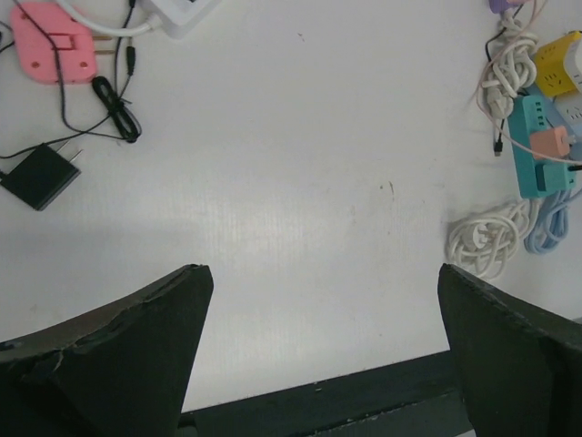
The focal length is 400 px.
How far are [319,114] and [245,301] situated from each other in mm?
231

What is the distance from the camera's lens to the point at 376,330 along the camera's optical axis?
0.495m

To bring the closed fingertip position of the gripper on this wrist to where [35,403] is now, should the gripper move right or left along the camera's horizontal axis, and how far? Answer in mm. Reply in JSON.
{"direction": "left", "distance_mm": 52}

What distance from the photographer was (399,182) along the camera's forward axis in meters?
0.510

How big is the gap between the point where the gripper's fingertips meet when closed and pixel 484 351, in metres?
0.065

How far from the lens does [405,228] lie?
513 mm

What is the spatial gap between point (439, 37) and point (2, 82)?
19.94 inches

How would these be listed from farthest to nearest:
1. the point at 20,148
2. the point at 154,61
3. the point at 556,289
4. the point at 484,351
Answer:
the point at 556,289
the point at 154,61
the point at 20,148
the point at 484,351

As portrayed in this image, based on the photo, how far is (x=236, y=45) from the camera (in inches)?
16.97

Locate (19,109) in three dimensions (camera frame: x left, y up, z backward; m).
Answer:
(0.232, 0.093, -0.359)

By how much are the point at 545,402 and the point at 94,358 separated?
0.087 meters

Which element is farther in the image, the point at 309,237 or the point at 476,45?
the point at 476,45

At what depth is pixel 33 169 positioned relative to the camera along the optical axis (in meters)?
0.342

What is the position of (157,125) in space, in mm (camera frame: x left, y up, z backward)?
(130, 92, -401)

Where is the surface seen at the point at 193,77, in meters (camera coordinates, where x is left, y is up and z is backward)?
(0.099, 0.144, -0.414)

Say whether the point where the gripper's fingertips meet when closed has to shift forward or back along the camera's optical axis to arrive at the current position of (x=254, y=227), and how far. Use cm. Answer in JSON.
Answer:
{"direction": "forward", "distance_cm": 28.8}

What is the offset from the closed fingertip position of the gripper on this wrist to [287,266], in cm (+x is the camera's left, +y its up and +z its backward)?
(1.5, -3.4, -30.2)

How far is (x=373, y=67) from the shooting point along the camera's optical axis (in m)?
0.496

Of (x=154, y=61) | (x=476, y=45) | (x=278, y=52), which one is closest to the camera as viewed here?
(x=154, y=61)

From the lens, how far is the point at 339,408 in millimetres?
476

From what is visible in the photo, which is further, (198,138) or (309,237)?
(309,237)

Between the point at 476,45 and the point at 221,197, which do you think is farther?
the point at 476,45

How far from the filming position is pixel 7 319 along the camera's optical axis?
35.6cm

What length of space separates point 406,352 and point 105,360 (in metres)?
0.494

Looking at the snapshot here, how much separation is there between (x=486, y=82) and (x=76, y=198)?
543 millimetres

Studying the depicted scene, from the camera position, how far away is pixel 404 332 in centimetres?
51.2

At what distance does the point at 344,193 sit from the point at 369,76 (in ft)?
0.505
